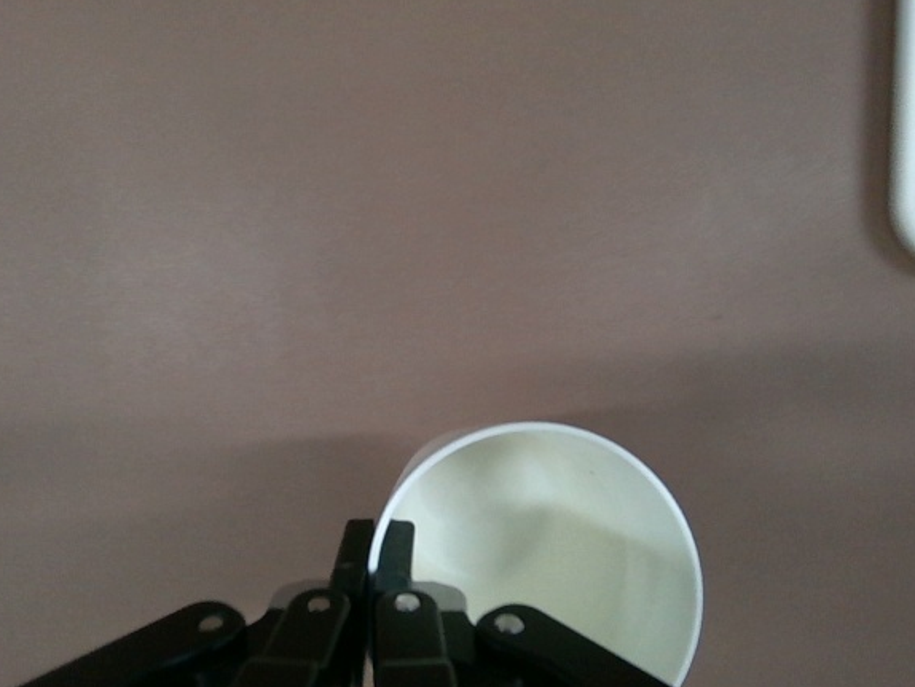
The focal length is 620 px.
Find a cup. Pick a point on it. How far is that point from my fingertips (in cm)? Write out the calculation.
Where the fingertips would meet: pixel (377, 579), depth ≈ 16.4 cm
Cup: pixel (541, 515), depth ≈ 21.5 cm
Ahead = object depth - fingertip depth = 21.5 - 16.4 = 5.1 cm
Right of the fingertips ≈ 5.4 cm
Down from the fingertips ≈ -0.3 cm
Straight-line distance = √(ahead² + right² + down²) = √(5.1² + 5.4² + (-0.3)²) = 7.4 cm
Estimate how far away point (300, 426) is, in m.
0.289
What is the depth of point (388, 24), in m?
0.285
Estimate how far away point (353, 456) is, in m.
0.289
